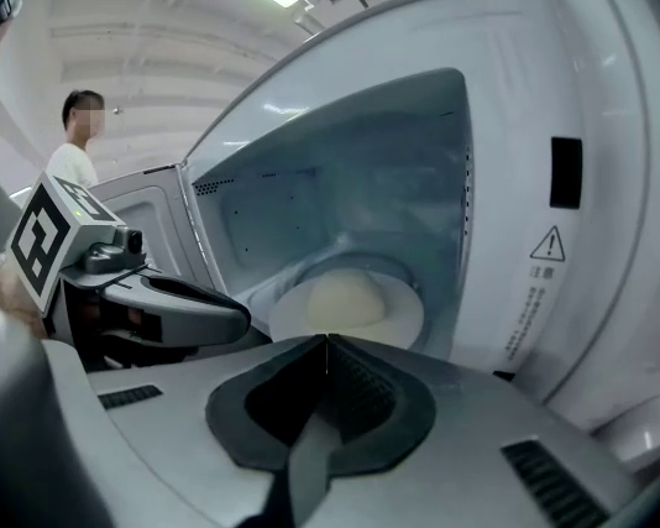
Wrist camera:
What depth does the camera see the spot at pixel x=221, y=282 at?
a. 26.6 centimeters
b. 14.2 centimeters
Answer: a
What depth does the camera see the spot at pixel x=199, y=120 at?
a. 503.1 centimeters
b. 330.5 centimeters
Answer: b
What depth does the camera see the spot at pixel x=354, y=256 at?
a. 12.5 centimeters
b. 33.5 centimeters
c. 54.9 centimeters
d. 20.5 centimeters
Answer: b
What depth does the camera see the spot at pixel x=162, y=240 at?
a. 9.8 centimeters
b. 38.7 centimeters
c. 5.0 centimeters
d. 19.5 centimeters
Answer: d
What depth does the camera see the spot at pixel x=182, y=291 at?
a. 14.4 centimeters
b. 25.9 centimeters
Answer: a
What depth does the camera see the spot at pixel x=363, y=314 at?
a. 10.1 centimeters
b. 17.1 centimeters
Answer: b
